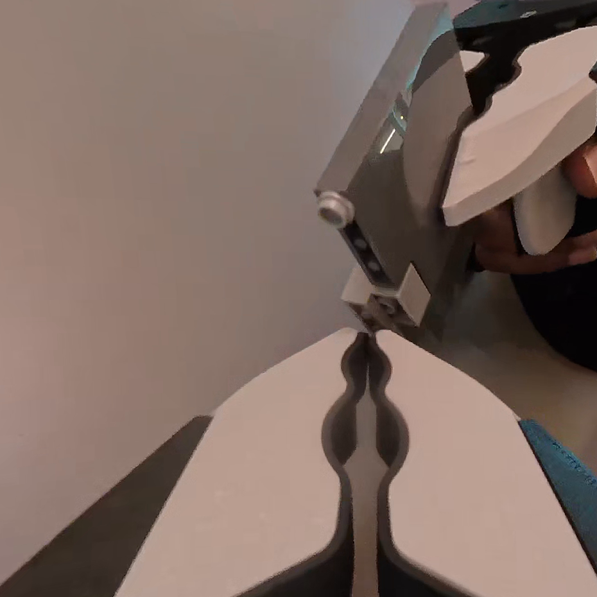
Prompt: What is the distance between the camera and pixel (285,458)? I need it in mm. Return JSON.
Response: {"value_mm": 83}

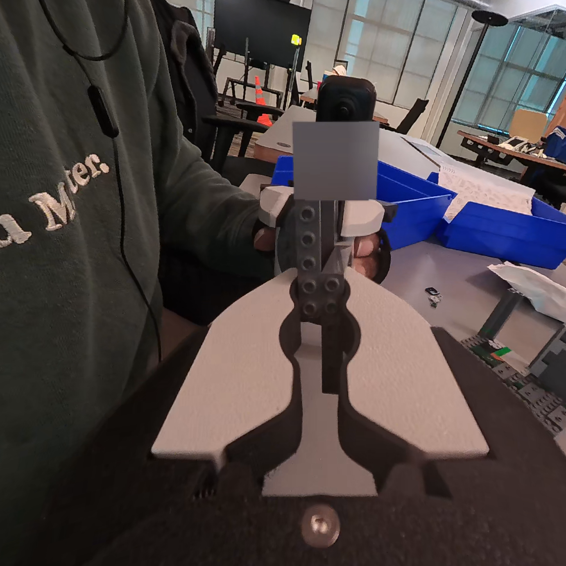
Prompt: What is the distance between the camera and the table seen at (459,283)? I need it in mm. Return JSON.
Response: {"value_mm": 519}

